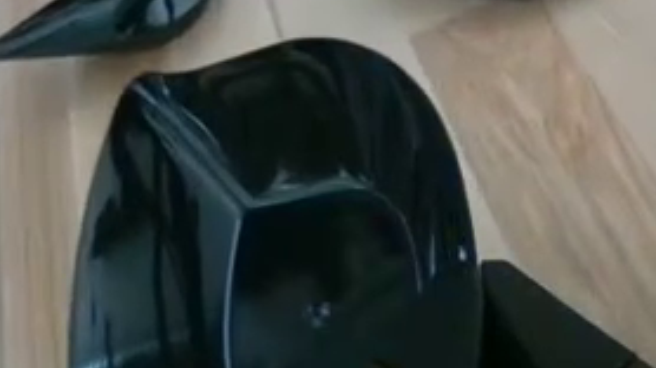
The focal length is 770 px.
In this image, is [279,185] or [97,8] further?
[97,8]

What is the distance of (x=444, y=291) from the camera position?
0.306 ft

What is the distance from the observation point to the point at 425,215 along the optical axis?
0.467 ft

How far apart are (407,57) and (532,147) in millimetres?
60

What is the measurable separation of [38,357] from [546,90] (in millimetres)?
186

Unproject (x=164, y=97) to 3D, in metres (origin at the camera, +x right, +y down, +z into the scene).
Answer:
(-0.034, -0.018, 0.163)

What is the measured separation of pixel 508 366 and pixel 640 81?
173 millimetres

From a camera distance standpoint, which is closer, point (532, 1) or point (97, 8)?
point (532, 1)

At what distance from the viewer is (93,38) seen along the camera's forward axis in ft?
1.03

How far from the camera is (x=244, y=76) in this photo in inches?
6.41

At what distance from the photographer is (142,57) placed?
1.037 feet

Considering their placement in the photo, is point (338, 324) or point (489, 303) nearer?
point (489, 303)

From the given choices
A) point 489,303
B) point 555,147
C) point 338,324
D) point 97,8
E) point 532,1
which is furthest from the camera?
point 97,8

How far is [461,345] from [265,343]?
6.8 cm

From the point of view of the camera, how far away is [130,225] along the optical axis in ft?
0.53

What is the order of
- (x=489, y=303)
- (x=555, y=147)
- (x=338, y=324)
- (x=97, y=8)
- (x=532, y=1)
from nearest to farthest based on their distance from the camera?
(x=489, y=303) < (x=338, y=324) < (x=555, y=147) < (x=532, y=1) < (x=97, y=8)

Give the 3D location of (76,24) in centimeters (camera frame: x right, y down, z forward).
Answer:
(-9.9, -6.3, 31.4)

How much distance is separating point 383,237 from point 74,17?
21.9cm

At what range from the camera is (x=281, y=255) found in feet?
0.47

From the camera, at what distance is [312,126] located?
0.15 m

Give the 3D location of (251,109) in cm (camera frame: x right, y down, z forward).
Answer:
(-1.5, -1.5, 15.8)

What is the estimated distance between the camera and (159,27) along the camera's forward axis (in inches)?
12.18
